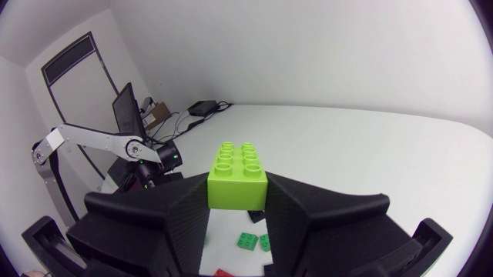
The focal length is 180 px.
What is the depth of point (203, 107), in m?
1.090
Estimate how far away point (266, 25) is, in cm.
58.0
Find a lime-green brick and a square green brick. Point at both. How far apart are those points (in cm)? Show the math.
Lime-green brick: pixel (236, 179), depth ≈ 9.6 cm
Square green brick: pixel (264, 243), depth ≈ 27.1 cm
Offset in the image plane ≈ 18.8 cm
Depth offset = 27.1 − 9.6 = 17.5 cm
Total distance = √(offset in the image plane² + depth offset²) = √(18.8² + 17.5²) = 25.7 cm
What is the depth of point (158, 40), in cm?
126.7
